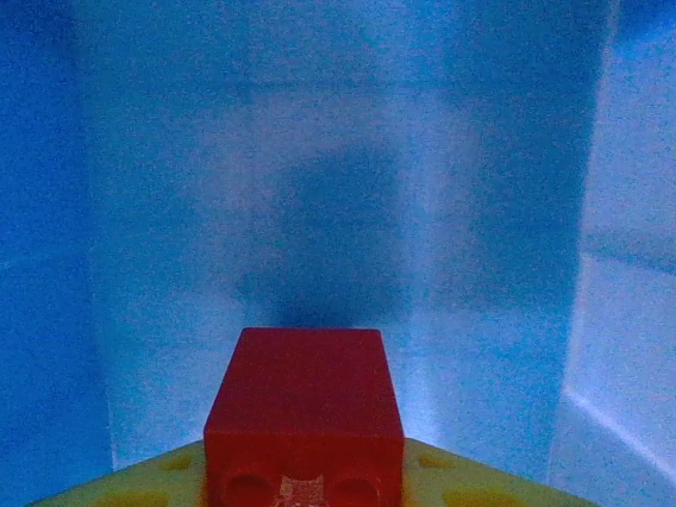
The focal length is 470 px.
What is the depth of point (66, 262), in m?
0.113
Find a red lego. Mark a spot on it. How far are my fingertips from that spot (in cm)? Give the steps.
Where the fingertips would meet: at (303, 463), depth ≈ 9.3 cm
Red lego: at (304, 434), depth ≈ 7.4 cm
Forward = object depth − fingertip depth = 7.4 − 9.3 = -1.9 cm
Right of the fingertips ≈ 0.0 cm
Down from the fingertips ≈ -1.2 cm
Distance = √(forward² + right² + down²) = √((-1.9)² + 0.0² + (-1.2)²) = 2.2 cm
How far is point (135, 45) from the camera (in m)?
0.114
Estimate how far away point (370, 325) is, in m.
0.123
